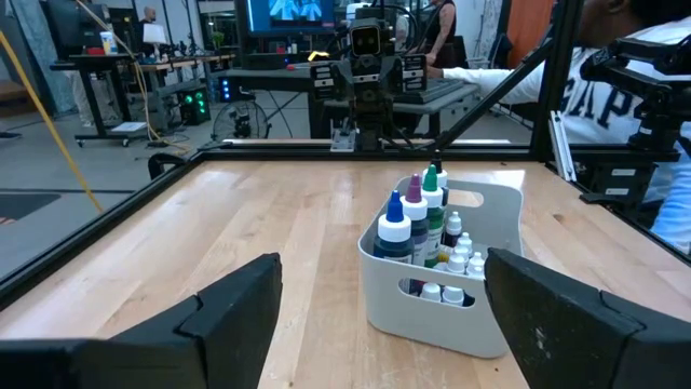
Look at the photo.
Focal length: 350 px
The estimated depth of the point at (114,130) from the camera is 3993 millimetres.
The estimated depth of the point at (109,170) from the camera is 3212 millimetres.
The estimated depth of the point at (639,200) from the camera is 755 millimetres.
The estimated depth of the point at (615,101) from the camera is 793 millimetres.
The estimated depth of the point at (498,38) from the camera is 4101 millimetres.
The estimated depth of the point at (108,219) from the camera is 495 millimetres.
